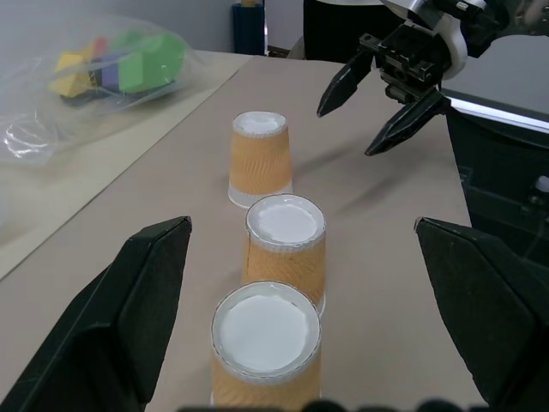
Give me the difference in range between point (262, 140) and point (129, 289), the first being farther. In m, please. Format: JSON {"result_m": 0.240}
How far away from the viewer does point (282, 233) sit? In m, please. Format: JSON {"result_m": 0.211}
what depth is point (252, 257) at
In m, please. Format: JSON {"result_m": 0.216}
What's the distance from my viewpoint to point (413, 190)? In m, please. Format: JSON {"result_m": 0.373}
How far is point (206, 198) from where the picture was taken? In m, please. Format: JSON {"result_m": 0.357}
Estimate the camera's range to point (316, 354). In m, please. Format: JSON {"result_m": 0.154}
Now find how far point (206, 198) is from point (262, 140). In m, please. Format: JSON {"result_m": 0.096}
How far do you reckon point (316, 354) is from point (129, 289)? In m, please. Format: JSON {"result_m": 0.114}
